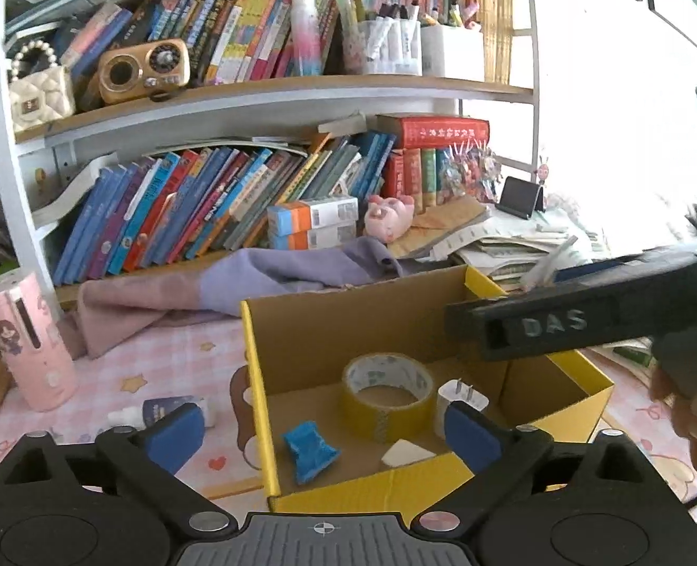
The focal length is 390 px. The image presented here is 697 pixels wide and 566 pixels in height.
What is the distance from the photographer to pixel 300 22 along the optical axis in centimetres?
52.6

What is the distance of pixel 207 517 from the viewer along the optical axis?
2.24 inches

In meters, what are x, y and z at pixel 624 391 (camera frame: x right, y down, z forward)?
(0.334, 0.122, 0.375)

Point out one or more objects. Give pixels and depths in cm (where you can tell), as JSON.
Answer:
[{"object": "crumpled blue packet", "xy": [309, 450], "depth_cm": 31.2}, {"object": "pink cylinder", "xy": [29, 338], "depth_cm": 32.7}, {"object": "white wedge", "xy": [405, 456]}, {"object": "cardboard box", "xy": [259, 395], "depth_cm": 23.8}, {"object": "white plug", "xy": [462, 394]}, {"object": "small dark bottle", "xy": [162, 413]}]

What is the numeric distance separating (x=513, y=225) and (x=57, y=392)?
713 millimetres

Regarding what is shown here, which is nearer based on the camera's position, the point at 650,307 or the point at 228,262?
the point at 650,307

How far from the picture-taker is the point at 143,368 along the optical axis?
1.459 feet

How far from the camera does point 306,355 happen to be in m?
0.392

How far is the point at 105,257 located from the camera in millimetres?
593

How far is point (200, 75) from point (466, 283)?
0.510m

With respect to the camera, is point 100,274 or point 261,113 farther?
point 261,113

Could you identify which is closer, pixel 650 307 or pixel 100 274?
pixel 650 307

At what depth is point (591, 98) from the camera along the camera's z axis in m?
1.054

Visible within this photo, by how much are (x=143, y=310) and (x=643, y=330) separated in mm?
569

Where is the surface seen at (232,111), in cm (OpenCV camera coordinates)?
(-23.4, -35.9, 73.6)

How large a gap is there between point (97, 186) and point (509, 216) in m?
0.723

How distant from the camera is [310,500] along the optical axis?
6.86 inches

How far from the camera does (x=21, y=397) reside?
37.6 centimetres
